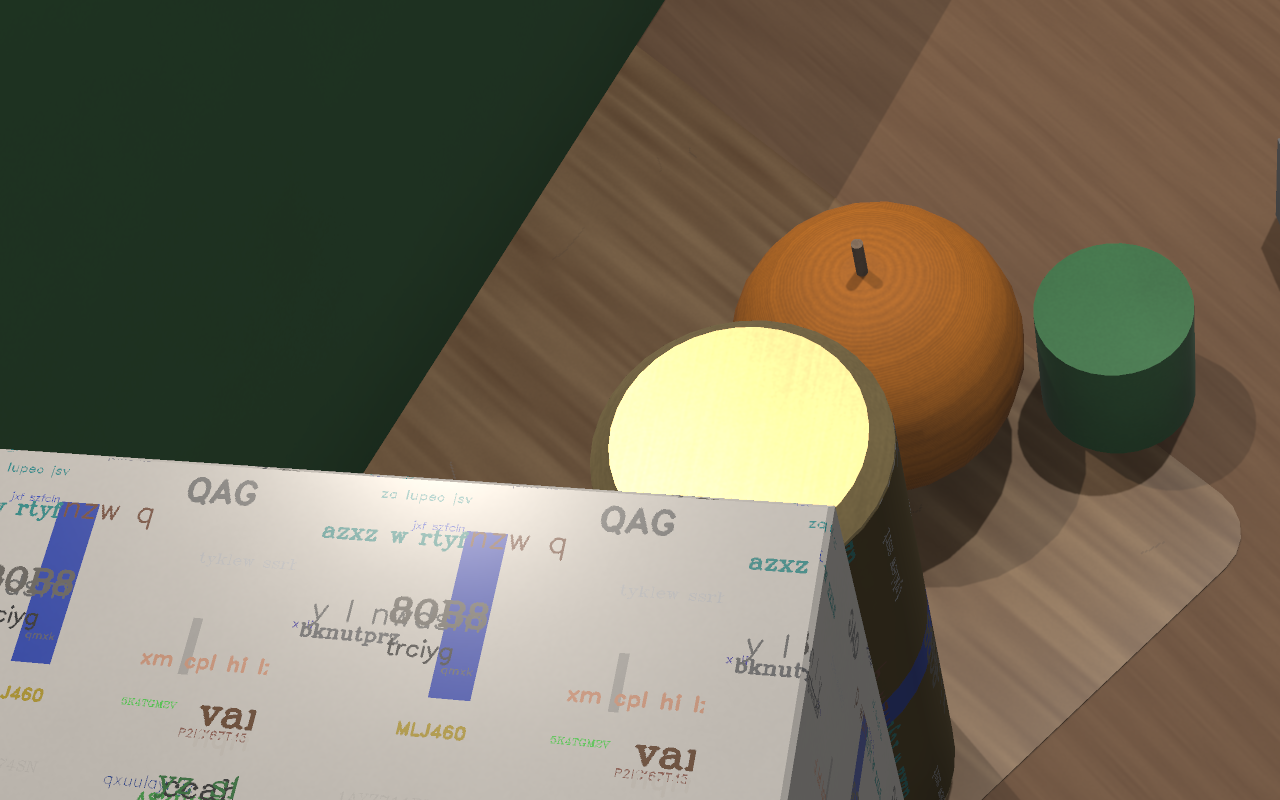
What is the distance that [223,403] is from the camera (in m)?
0.587

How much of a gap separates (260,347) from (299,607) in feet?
0.693

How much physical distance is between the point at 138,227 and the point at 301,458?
0.325 feet

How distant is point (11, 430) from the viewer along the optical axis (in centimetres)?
52.3

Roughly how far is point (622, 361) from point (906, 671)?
15.6cm

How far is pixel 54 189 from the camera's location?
1.675 feet

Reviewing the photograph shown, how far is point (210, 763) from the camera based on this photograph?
377 mm

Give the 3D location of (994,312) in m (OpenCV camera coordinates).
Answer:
(0.074, -0.018, 0.589)

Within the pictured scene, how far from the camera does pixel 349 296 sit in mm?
619

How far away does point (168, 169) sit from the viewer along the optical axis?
54.1cm

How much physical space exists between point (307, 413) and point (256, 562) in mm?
228

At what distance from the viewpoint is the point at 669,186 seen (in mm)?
680

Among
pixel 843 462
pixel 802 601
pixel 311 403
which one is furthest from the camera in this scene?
pixel 311 403

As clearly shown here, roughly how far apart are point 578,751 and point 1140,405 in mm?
266

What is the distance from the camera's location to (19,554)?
400 millimetres

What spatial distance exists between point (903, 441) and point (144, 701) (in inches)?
9.38

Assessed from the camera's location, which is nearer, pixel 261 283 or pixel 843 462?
pixel 843 462

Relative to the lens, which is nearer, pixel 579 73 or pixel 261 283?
pixel 261 283

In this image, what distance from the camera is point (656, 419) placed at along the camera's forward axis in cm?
48.5

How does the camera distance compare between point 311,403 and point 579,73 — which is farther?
point 579,73

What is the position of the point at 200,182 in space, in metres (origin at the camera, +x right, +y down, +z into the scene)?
(-0.086, -0.043, 0.552)

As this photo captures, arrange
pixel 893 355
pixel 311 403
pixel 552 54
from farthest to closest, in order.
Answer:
1. pixel 552 54
2. pixel 311 403
3. pixel 893 355

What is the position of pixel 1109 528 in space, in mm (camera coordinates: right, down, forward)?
(102, 28, 610)
